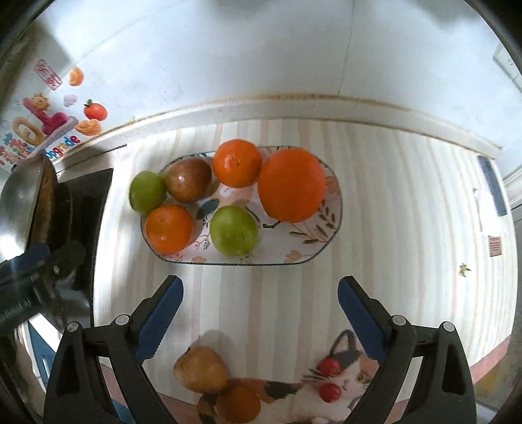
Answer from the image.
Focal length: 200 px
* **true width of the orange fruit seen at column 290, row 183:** 7.2cm
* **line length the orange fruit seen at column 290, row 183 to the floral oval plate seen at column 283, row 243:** 8.2cm
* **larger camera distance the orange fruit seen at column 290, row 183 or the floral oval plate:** the floral oval plate
